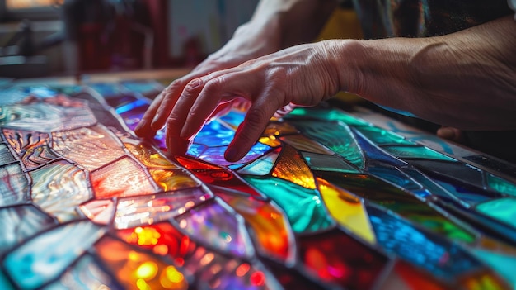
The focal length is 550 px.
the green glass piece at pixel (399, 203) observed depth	42 centimetres
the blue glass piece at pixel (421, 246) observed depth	36 centimetres
